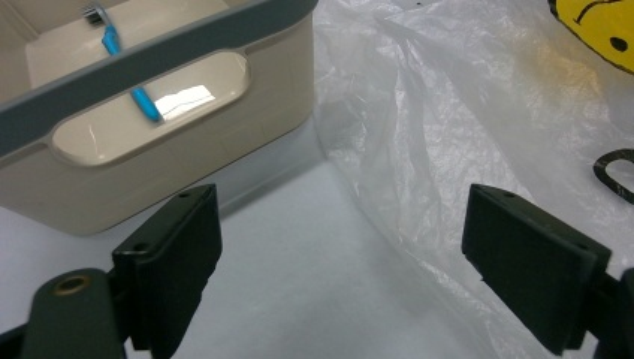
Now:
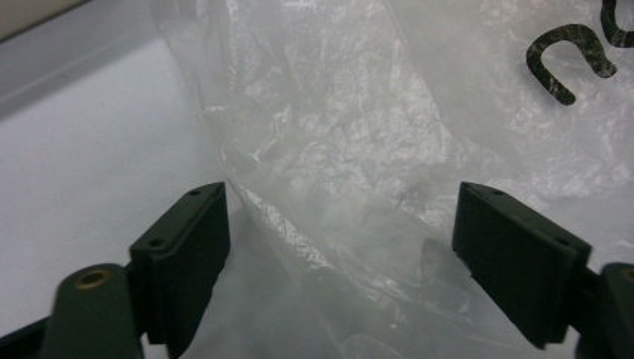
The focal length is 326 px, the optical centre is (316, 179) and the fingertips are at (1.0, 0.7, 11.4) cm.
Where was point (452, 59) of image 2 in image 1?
[537, 172]
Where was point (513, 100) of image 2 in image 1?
[591, 201]
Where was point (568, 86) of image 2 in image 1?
[632, 190]
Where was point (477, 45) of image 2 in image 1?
[555, 162]
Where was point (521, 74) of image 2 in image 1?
[592, 181]
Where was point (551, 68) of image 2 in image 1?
[615, 177]
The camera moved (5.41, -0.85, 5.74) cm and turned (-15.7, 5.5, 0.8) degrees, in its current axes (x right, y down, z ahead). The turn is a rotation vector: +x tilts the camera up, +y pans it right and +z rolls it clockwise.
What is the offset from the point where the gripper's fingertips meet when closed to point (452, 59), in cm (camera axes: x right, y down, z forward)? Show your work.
In image 1: (537, 172)
Lens distortion: small
Without the rotation = (537, 172) rotated by (15.7, -5.5, -0.8) degrees = (502, 80)
Disparity in x = 502 - 452 = 50 px
Pixels from centre = 502 - 316 = 186 px
Depth = (focal length * move right - pixels from centre * move ahead) / disparity = (326 * 5.41 - 186 * 5.74) / 50 = (1763.66 - 1067.64) / 50 = 696.02 / 50 = 13.9 cm
Right of the camera = (x - centre x) * depth / focal length = (452 - 316) * 13.9 / 326 = 5.8 cm
Down from the camera = (y - centre y) * depth / focal length = (59 - 179) * 13.9 / 326 = -5.1 cm
Offset = (right, down, depth) - fingertips = (5.8, -5.1, 13.9) - (1.0, 0.7, 11.4) = (4.8, -5.8, 2.5) cm
Between the fingers? no
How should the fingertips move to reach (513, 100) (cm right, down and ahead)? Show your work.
In image 1: (591, 201)
Lens distortion: small
Without the rotation = (591, 201) rotated by (15.7, -5.5, -0.8) degrees = (546, 109)
Disparity in x = 546 - 513 = 33 px
Pixels from centre = 546 - 316 = 230 px
Depth = (focal length * move right - pixels from centre * move ahead) / disparity = (326 * 5.41 - 230 * 5.74) / 33 = (1763.66 - 1320.2) / 33 = 443.46 / 33 = 13.4 cm
Right of the camera = (x - centre x) * depth / focal length = (513 - 316) * 13.4 / 326 = 8.1 cm
Down from the camera = (y - centre y) * depth / focal length = (100 - 179) * 13.4 / 326 = -3.2 cm
Offset = (right, down, depth) - fingertips = (8.1, -3.2, 13.4) - (1.0, 0.7, 11.4) = (7.1, -3.9, 2.0) cm
Between the fingers? no
